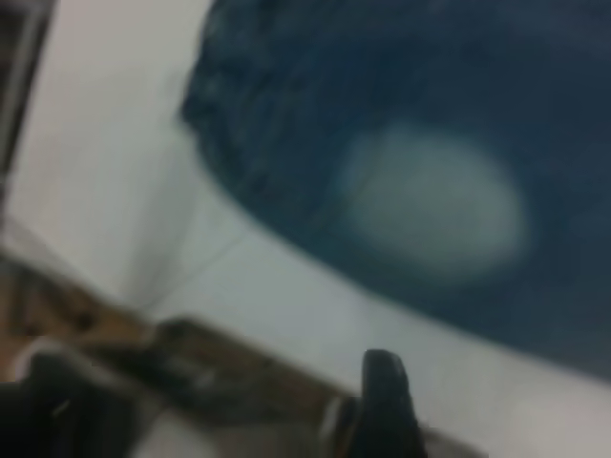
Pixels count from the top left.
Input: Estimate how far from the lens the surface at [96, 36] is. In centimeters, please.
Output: 74.4
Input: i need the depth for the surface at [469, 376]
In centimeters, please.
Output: 40.5
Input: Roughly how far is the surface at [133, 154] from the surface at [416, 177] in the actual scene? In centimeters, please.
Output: 36.2
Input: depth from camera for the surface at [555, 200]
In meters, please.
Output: 0.380
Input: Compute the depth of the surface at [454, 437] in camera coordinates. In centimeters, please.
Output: 39.4
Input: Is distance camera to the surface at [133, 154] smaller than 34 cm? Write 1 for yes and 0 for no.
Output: 0
